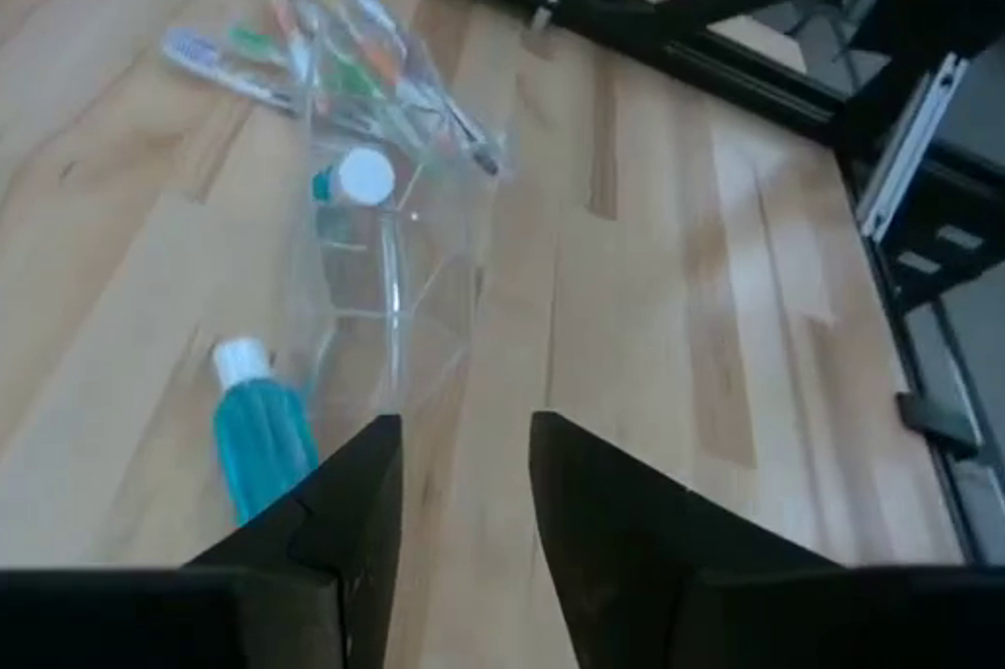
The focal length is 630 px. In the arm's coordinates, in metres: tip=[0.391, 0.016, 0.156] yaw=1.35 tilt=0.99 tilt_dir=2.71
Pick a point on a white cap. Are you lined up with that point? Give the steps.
White cap: pixel (241, 357)
Going straight down, the gripper lands at: (314, 617)
Offset right in the image ≈ -0.043 m
Offset up in the image ≈ 0.100 m
Image right, in the arm's axes = (cos(yaw), sin(yaw)) = (cos(1.35), sin(1.35)) = (0.219, 0.976)
Image up, in the arm's axes = (-sin(yaw), cos(yaw)) = (-0.976, 0.219)
Move = offset right × image right + offset up × image up = -0.043 × (0.219, 0.976) + 0.100 × (-0.976, 0.219) = (-0.107, -0.020) m
Goal = tip + move = (0.391, 0.016) + (-0.107, -0.020) = (0.284, -0.004) m
Length of the move = √((-0.107)² + (-0.020)²) = 0.109 m
Lined up (within 0.02 m)? 0.109 ≥ 0.02, so no
